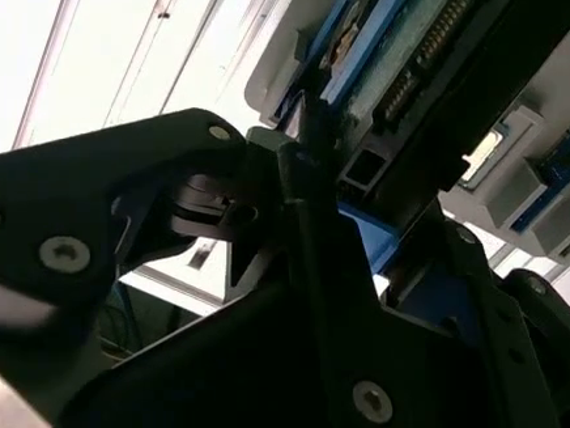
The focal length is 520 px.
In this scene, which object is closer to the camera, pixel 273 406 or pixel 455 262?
pixel 273 406

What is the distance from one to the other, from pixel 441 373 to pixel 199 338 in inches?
1.57

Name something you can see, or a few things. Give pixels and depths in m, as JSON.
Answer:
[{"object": "exposed connector pins", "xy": [438, 24], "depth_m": 0.100}]

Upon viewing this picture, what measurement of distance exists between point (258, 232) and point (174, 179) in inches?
0.94

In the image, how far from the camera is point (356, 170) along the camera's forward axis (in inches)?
4.45

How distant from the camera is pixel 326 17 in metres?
0.22

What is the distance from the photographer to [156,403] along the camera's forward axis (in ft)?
0.21

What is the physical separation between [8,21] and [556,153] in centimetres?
28.5

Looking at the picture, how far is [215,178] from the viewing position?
0.11 m

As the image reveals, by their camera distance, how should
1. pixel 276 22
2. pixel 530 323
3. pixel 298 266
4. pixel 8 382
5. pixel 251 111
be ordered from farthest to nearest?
1. pixel 251 111
2. pixel 276 22
3. pixel 530 323
4. pixel 298 266
5. pixel 8 382

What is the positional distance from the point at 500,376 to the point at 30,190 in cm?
7.8

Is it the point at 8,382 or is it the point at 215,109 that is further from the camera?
the point at 215,109

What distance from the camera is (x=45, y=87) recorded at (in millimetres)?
276

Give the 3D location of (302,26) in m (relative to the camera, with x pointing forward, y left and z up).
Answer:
(0.238, -0.008, 0.088)

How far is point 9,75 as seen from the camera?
0.896 ft

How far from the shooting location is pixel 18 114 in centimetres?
28.7

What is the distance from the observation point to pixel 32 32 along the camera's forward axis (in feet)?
0.85

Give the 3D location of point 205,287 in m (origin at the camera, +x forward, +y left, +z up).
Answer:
(0.351, 0.052, -0.048)
